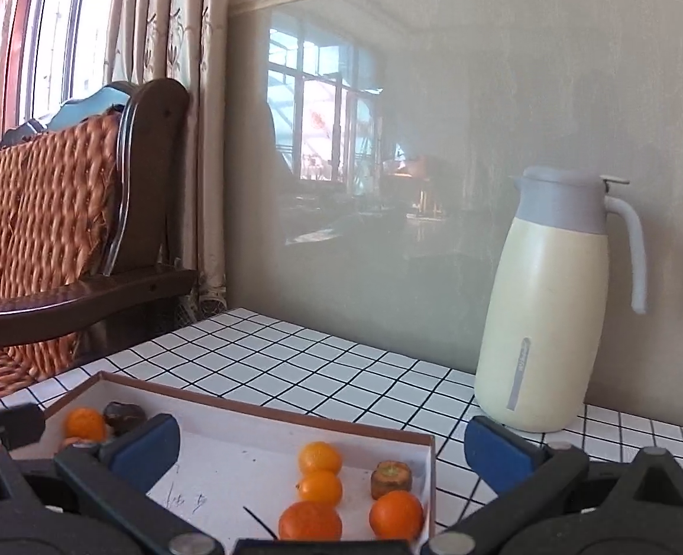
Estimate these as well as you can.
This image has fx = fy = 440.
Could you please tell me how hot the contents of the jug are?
I'm sorry, but I can't tell the temperature of anything inside the jug from a photo.
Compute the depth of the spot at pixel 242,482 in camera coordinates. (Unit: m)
0.327 meters
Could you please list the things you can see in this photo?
I can see a shallow box holding orange fruits and a few darker round items, a jug with a handle, a grid-patterned table surface, a woven chair, curtains, a window and parts of a gripper.
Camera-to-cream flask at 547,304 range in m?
0.396 meters
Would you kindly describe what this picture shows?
The picture shows an indoor table with a grid-patterned surface, where a shallow box of orange fruits sits near a pale jug, with a woven chair and curtains to the left and gripper parts along the bottom edge.
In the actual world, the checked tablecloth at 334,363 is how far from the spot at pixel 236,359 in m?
0.130 meters
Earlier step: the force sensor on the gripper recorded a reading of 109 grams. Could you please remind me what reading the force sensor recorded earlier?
It was 109 grams.
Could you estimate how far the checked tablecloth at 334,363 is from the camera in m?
0.569 meters
